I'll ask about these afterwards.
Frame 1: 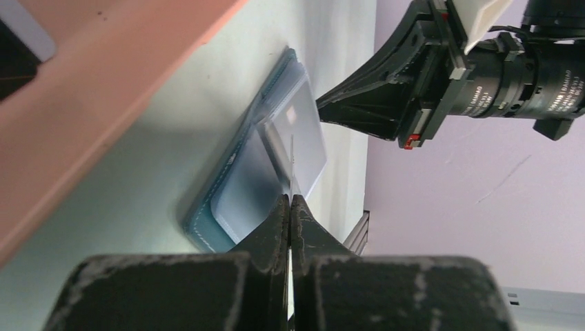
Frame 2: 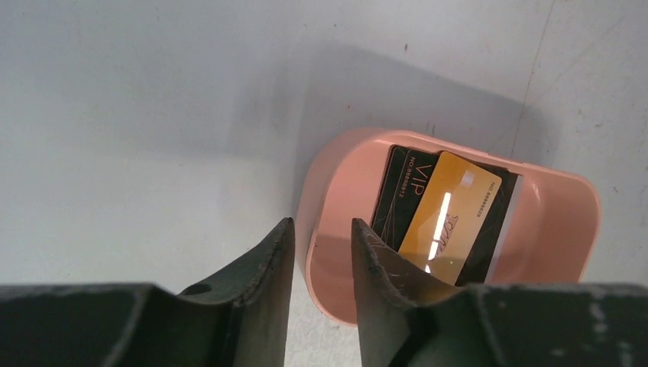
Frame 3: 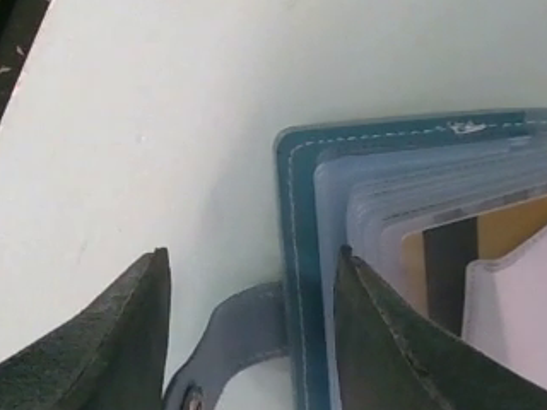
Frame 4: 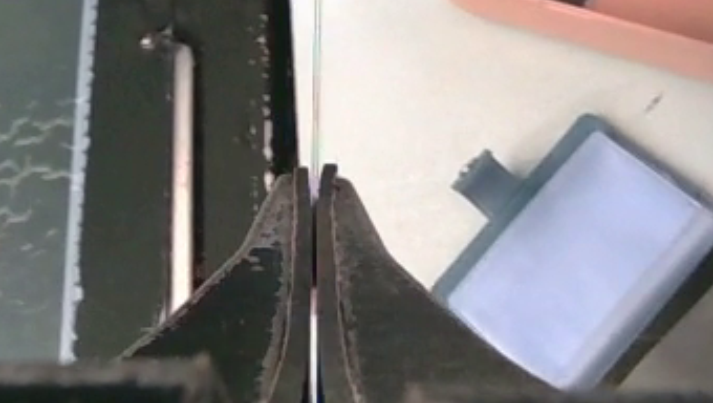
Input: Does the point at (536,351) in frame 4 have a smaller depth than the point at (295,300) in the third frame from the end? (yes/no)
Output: No.
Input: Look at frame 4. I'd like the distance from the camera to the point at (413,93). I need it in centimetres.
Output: Approximately 43.3 cm.
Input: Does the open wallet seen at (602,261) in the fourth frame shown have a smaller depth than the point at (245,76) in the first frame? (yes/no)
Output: No.
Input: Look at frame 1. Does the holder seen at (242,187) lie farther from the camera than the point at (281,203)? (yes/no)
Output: Yes.
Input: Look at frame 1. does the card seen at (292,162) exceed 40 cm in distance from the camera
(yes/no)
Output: No.
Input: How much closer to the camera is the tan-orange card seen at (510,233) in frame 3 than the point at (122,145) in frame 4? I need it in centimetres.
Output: 33.3 cm.
